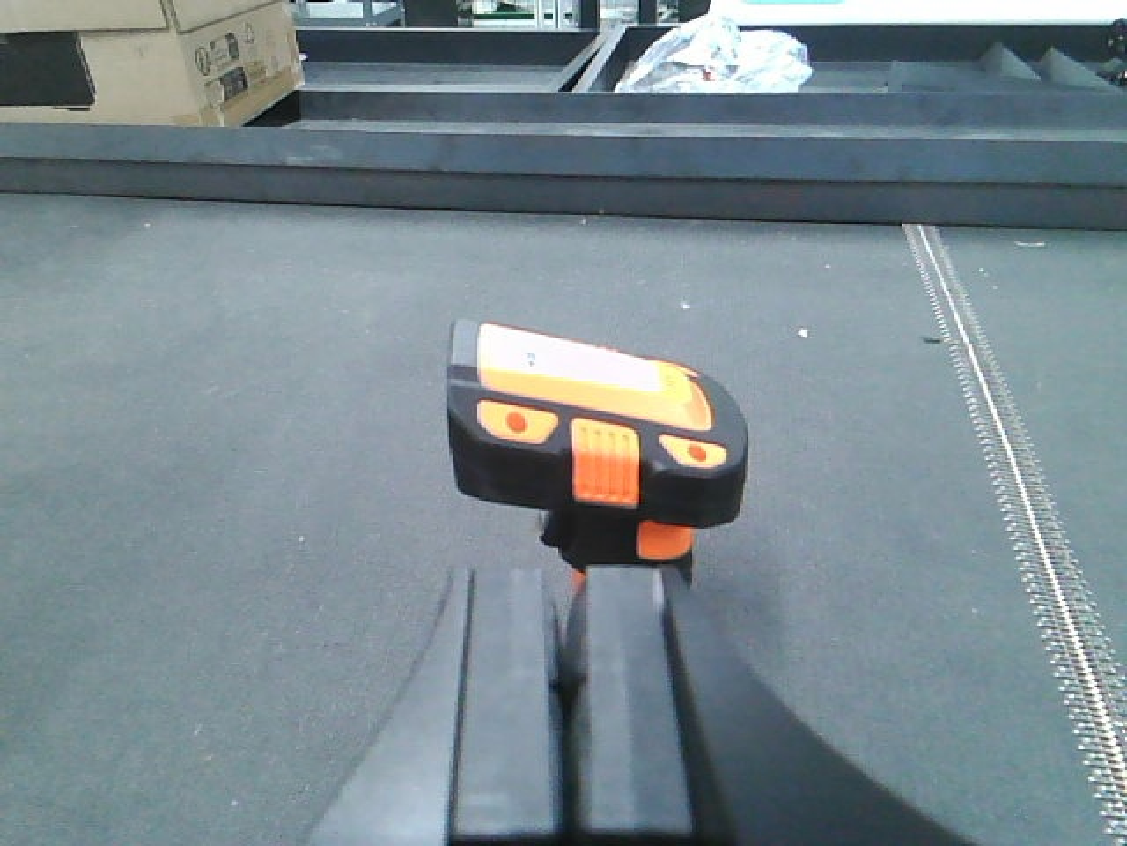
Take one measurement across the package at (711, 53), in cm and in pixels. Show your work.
Physical size ≈ 28.0 cm
Edges: (645, 53), (805, 53)
Size in pixels = 805 − 645 = 160 px
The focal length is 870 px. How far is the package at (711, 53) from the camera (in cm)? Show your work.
Depth = focal length × physical size / size in pixels = 870 × 28.0 / 160 = 152.2 cm
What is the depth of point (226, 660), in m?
0.412
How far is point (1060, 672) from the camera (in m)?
0.388
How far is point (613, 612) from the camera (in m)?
0.101
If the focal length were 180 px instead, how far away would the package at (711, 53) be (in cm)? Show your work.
Depth = focal length × physical size / size in pixels = 180 × 28.0 / 160 = 31.5 cm
